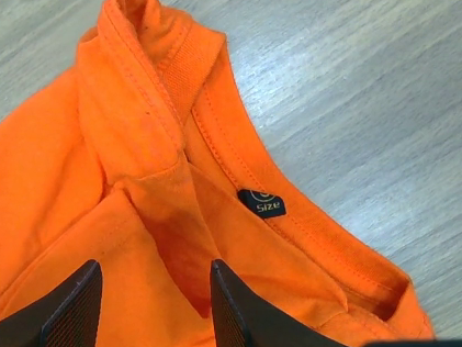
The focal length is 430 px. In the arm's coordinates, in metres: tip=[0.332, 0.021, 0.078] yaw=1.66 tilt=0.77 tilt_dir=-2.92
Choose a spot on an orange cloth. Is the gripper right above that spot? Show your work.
Orange cloth: at (120, 167)
Going straight down, the gripper lands at: (167, 250)
Error right in the picture ~ -0.018 m
Error up in the picture ~ 0.035 m
Picture right, in the arm's axes = (cos(yaw), sin(yaw)) = (cos(1.66), sin(1.66)) = (-0.089, 0.996)
Picture up, in the arm's axes = (-sin(yaw), cos(yaw)) = (-0.996, -0.089)
Move = error right * picture right + error up * picture up = -0.018 * (-0.089, 0.996) + 0.035 * (-0.996, -0.089) = (-0.033, -0.021) m
Goal = tip + move = (0.332, 0.021) + (-0.033, -0.021) = (0.299, 0.000) m
Length of the move = sqrt((-0.033)**2 + (-0.021)**2) = 0.039 m
Lined up (within 0.02 m)? 0.039 >= 0.02, so no
